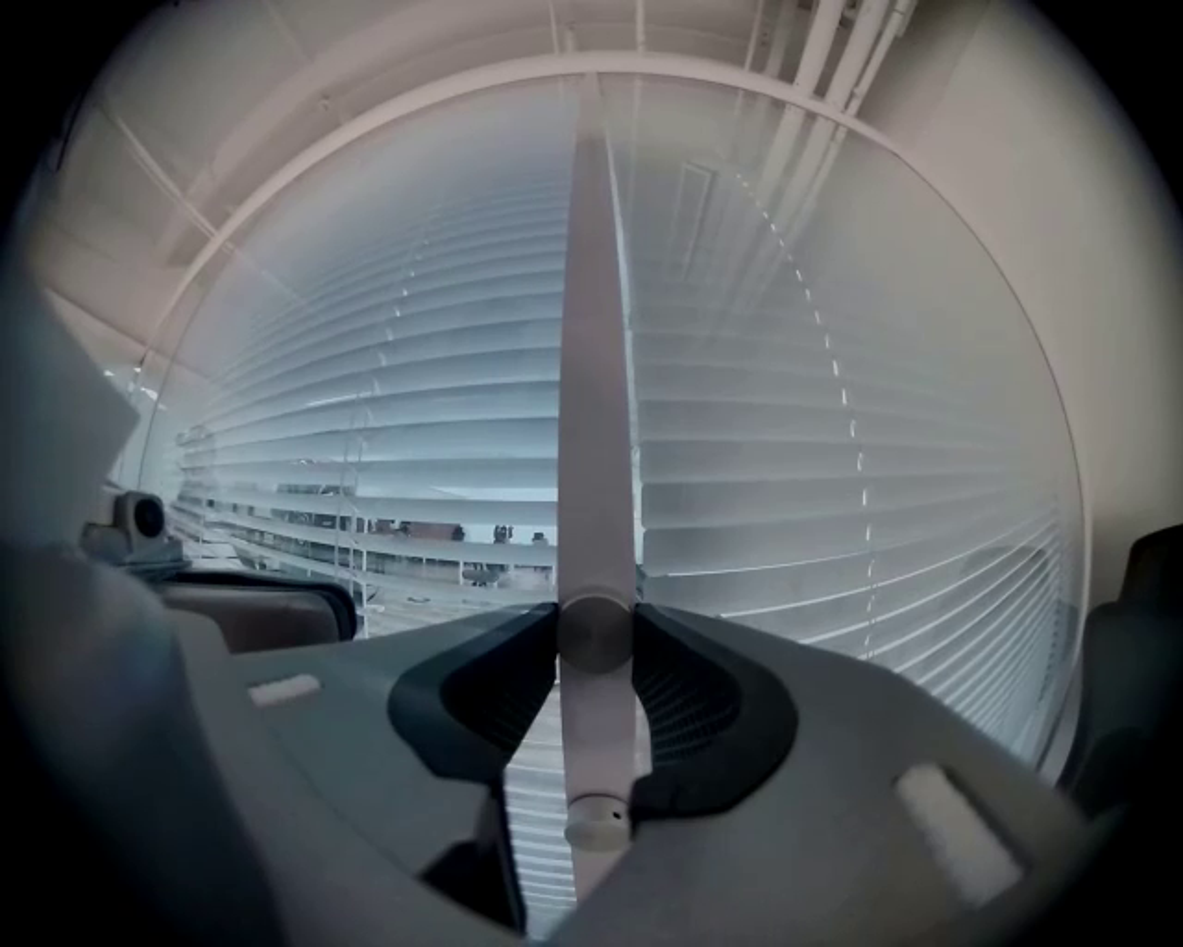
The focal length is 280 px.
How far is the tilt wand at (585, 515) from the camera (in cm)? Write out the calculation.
Actual size ~ 2.9 cm
Endpoints: (559, 515), (633, 515)
Size in pixels = 633 - 559 = 74 px
Depth = focal length * actual size / size in pixels = 280 * 2.9 / 74 = 11.0 cm
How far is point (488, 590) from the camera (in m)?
0.143
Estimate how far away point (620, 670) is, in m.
0.096
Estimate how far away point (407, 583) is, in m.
0.145
